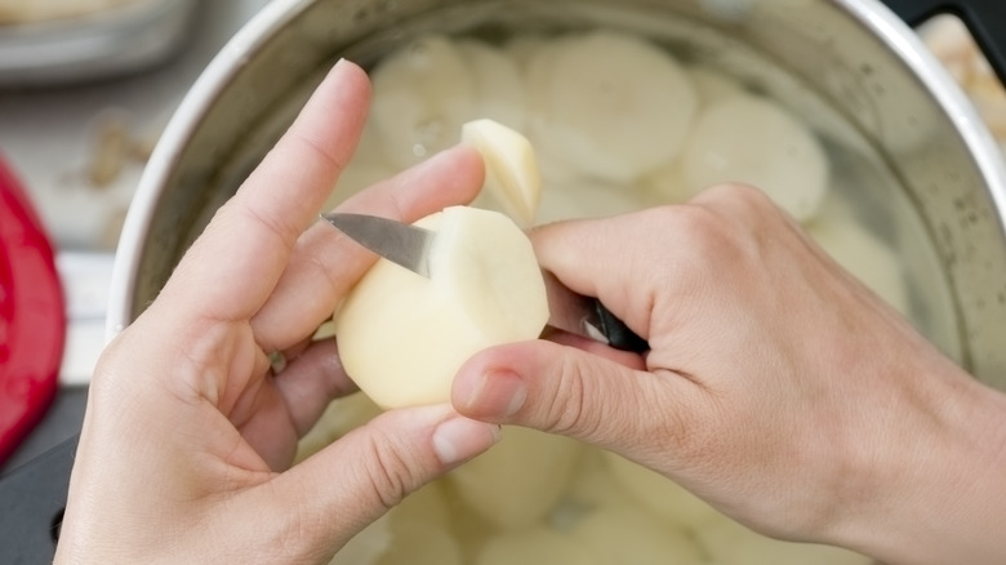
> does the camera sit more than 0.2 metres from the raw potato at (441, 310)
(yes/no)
Yes
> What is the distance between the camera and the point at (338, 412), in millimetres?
About 446 millimetres.
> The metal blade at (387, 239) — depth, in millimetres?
Roughly 359 millimetres.
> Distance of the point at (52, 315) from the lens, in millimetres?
Estimated at 476 millimetres.
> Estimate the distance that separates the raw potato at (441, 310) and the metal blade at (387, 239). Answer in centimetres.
roughly 2.3 centimetres
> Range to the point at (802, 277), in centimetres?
Around 40.5 centimetres.
